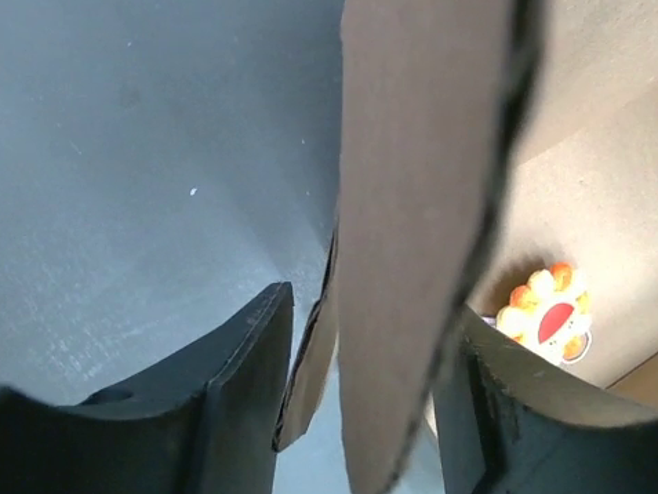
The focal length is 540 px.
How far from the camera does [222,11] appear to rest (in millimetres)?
271

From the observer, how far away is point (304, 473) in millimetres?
324

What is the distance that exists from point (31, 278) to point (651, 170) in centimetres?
36.8

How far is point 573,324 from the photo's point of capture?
0.318m

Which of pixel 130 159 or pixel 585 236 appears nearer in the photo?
pixel 130 159

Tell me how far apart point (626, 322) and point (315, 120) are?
24.5cm

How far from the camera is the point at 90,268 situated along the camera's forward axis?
0.280 metres

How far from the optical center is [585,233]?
1.090 ft

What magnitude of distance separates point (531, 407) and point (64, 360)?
275 mm

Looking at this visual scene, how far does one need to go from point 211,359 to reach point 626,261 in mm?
329

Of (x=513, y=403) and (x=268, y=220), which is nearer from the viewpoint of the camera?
(x=513, y=403)

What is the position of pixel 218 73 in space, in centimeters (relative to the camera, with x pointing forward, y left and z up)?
(27.6, 5.6, 8.9)

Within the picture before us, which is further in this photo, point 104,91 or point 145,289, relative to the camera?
point 145,289

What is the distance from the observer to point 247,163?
11.27 inches

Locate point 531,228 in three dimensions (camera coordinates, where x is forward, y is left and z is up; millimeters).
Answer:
(324, -124, 12)

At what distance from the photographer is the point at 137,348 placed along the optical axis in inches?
11.47

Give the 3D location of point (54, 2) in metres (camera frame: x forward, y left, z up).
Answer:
(0.255, 0.130, 0.116)

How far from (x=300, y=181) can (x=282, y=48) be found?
0.230 feet

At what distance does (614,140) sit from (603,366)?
0.149m

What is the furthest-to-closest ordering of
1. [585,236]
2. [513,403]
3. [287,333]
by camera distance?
[585,236] → [287,333] → [513,403]

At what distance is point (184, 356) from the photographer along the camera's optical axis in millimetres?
96

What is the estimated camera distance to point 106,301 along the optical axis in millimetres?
284

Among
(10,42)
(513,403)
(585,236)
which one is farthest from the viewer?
(585,236)
